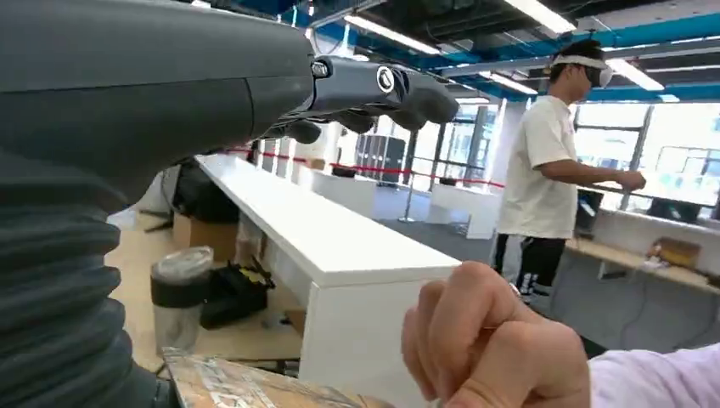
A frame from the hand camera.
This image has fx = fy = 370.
Depth estimate for the surface at (x=251, y=245), please. I need it in mm. No need to be exact.
=> 961
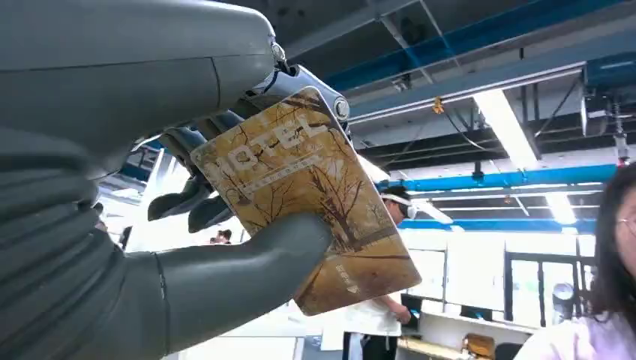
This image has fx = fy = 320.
Depth estimate for the surface at (x=374, y=316), please. I need it in mm. No need to be exact.
=> 1662
